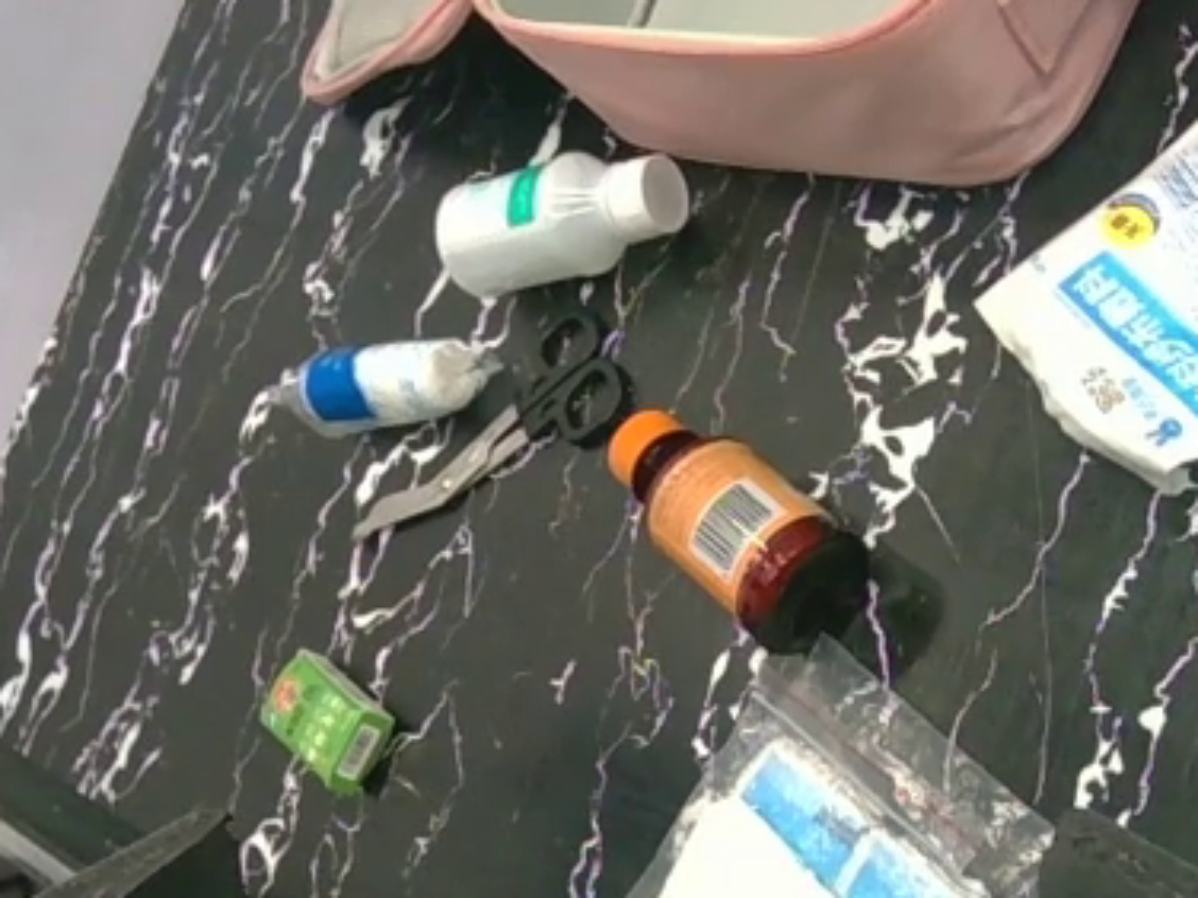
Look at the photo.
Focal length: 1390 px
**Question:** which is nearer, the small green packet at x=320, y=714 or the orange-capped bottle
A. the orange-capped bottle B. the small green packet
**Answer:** A. the orange-capped bottle

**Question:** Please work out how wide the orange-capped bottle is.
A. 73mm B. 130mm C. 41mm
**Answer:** C. 41mm

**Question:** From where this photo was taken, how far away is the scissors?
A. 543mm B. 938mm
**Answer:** A. 543mm

